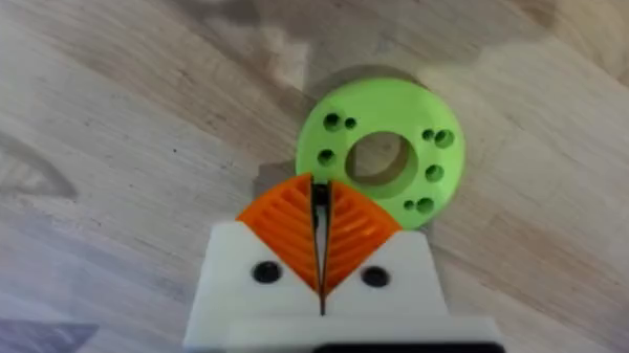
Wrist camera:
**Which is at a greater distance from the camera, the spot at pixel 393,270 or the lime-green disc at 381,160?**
lime-green disc at 381,160

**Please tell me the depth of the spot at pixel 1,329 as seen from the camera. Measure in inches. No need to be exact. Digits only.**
10

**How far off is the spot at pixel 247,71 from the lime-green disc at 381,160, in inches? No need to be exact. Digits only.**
3

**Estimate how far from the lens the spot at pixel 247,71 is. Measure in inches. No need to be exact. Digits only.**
8

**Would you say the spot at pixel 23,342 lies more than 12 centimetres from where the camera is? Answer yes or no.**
Yes

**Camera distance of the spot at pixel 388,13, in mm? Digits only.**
196

